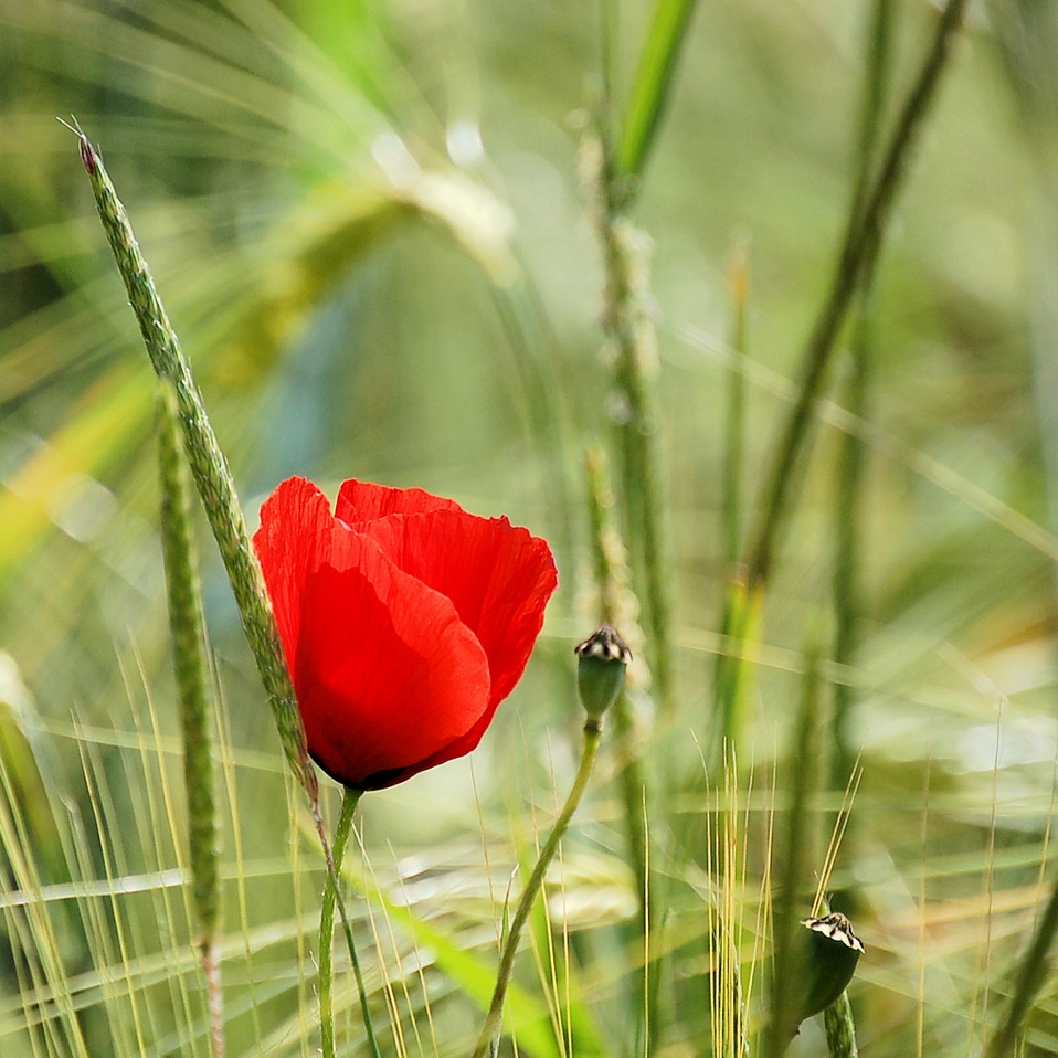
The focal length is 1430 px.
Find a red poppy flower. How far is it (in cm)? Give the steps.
Pixel: (398, 623)
Edges: (355, 483), (441, 762)
Size in the image = √((441 - 355)² + (762 - 483)²) = 292 px
Real size ≈ 5.0 cm
Depth = focal length · real size / size in the image = 1430 · 5.0 / 292 = 24.5 cm
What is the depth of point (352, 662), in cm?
24.2
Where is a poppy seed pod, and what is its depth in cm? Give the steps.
Pixel: (827, 962)
Edges: (804, 1022), (838, 912)
Size in the image = √((838 - 804)² + (1022 - 912)²) = 115 px
Real size ≈ 1.7 cm
Depth = focal length · real size / size in the image = 1430 · 1.7 / 115 = 21.1 cm
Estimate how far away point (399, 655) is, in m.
0.239
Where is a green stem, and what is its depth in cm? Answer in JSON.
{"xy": [192, 733], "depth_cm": 20.8}
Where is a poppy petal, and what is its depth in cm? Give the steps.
Pixel: (382, 667)
Edges: (344, 528), (409, 774)
Size in the image = √((409 - 344)² + (774 - 528)²) = 254 px
Real size ≈ 4.3 cm
Depth = focal length · real size / size in the image = 1430 · 4.3 / 254 = 24.2 cm
